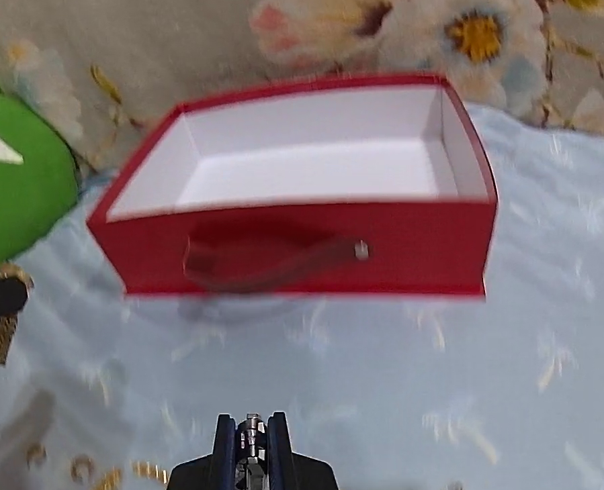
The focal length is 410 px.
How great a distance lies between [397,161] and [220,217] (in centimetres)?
25.1

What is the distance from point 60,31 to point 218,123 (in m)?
0.264

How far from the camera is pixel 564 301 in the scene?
29.6cm

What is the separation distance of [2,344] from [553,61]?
608 millimetres

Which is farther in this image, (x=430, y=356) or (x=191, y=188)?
(x=191, y=188)

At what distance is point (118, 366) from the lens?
298 mm

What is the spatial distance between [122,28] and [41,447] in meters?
0.488

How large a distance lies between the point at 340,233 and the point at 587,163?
0.341m

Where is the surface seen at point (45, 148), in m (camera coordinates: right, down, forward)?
(-0.380, -0.167, 0.538)

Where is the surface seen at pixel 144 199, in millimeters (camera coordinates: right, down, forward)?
(-164, -53, 420)

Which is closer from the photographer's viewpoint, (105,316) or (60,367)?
(60,367)

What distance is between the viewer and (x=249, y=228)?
304 mm

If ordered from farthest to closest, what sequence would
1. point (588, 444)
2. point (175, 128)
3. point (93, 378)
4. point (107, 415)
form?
point (175, 128) > point (93, 378) > point (107, 415) > point (588, 444)

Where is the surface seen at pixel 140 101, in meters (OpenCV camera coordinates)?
(-0.217, -0.211, 0.529)

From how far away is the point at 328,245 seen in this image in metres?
0.295

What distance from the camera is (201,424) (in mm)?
245

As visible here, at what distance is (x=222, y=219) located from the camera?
303mm

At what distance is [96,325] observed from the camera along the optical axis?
0.345 m

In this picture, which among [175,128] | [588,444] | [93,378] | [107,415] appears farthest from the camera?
[175,128]

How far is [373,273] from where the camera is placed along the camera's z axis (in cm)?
31.8

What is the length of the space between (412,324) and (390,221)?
0.079 meters

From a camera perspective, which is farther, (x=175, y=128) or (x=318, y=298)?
(x=175, y=128)

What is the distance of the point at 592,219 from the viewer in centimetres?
36.3
